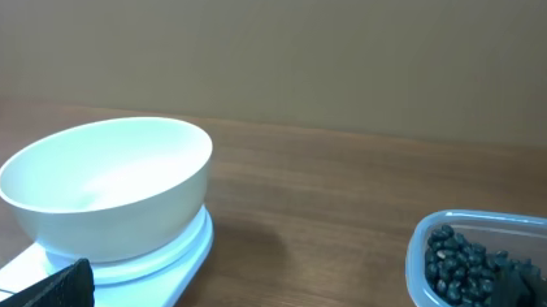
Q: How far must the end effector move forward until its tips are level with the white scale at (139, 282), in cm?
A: 17.4 cm.
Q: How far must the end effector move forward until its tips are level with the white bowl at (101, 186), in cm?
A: 27.2 cm.
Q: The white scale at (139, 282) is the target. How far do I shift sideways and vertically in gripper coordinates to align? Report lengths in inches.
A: 4.9 in to the left; 6.6 in down.
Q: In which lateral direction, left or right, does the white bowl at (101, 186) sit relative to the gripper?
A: Left.
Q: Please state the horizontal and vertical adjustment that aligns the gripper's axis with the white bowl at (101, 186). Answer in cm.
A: 19.0 cm to the left; 14.3 cm down.
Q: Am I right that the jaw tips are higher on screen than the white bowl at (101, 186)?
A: No.
